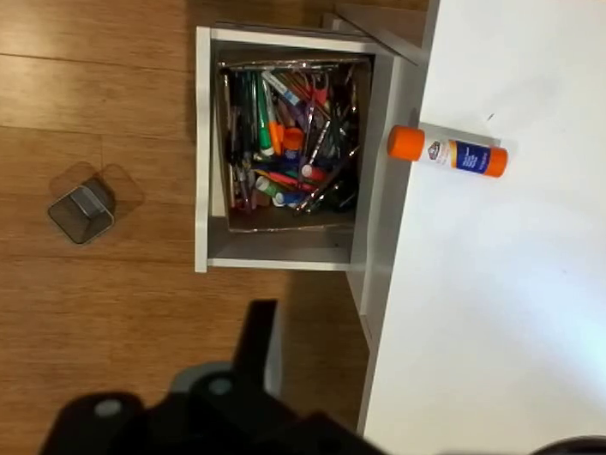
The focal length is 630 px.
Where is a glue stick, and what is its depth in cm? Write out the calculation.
Location: (418, 146)
Edge pixels: (388, 139), (506, 164)
Size in the image = √((506 - 388)² + (164 - 139)²) = 121 px
Real size ≈ 10.6 cm
Depth = focal length · real size / size in the image = 630 · 10.6 / 121 = 55.2 cm
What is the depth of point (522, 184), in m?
0.588
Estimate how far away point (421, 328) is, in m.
0.648
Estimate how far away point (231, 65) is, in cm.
81.3
